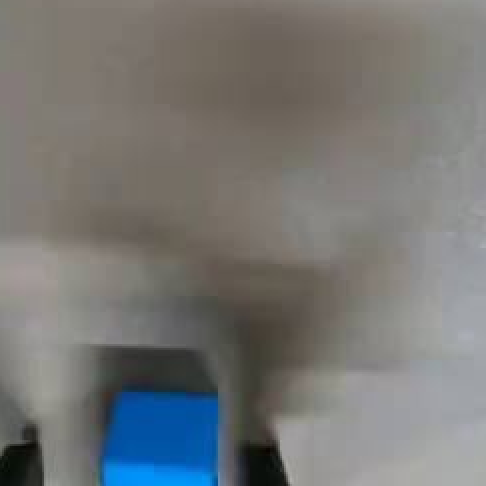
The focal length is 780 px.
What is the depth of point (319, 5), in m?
0.112
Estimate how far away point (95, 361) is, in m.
0.141
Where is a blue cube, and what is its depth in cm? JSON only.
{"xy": [161, 465], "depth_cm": 12.8}
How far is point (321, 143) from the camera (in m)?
0.121
